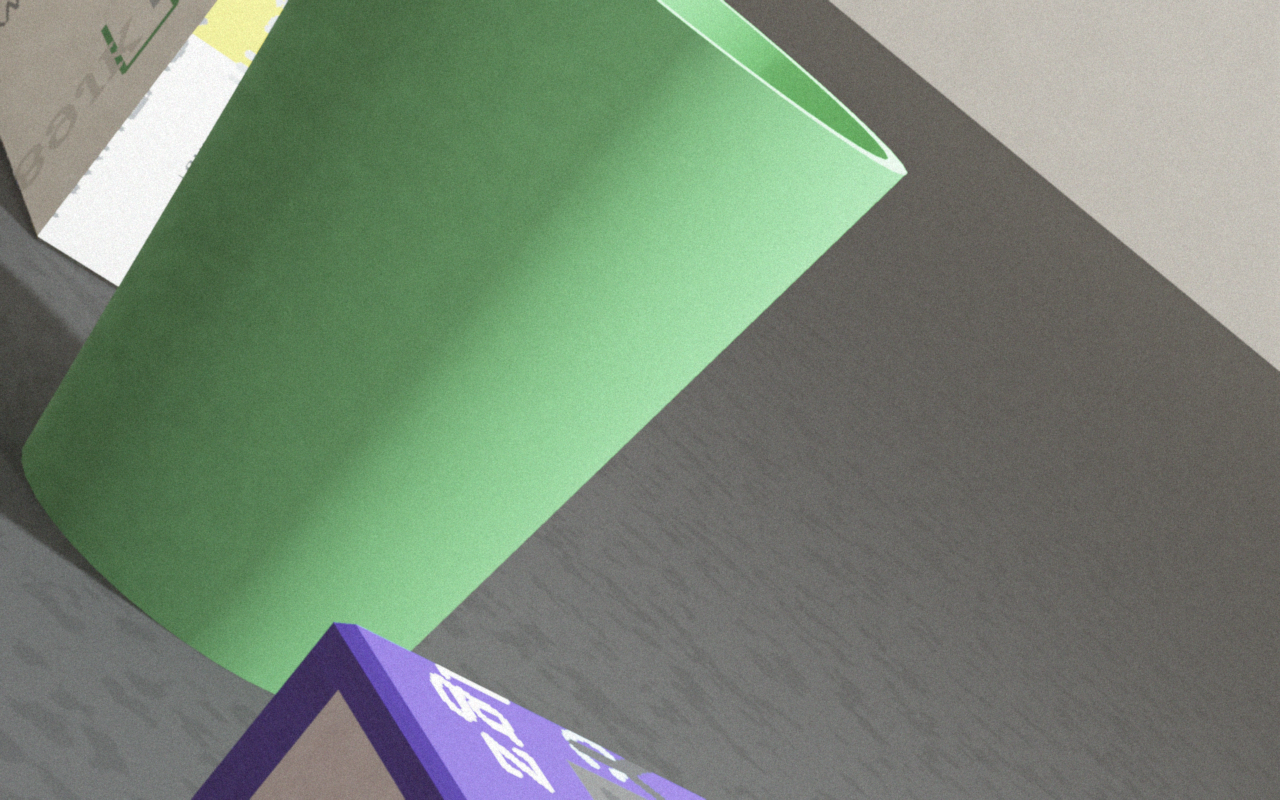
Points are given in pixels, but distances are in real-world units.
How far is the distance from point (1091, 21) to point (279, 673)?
2.771 m

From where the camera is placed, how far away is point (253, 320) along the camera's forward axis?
0.408 meters

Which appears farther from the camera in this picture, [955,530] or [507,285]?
[955,530]

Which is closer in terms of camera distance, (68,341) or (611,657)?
(68,341)

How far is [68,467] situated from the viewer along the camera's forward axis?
42.2 cm

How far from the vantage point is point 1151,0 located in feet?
10.214

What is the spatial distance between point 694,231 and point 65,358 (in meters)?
0.123

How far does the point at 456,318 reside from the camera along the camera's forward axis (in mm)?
402

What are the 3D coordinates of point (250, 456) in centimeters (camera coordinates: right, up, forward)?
(-4.8, -0.7, 41.0)

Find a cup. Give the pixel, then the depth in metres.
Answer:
(430, 302), 0.402 metres

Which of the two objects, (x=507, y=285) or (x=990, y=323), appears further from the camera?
(x=990, y=323)

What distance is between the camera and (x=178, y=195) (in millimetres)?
426

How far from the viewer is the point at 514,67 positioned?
15.49 inches

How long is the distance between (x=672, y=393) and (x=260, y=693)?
0.212 ft

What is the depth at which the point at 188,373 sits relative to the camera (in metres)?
0.412

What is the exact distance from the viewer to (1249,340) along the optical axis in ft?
10.188

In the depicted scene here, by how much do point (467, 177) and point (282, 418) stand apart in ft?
0.126

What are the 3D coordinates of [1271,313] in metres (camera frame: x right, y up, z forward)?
(0.586, 0.080, 3.100)
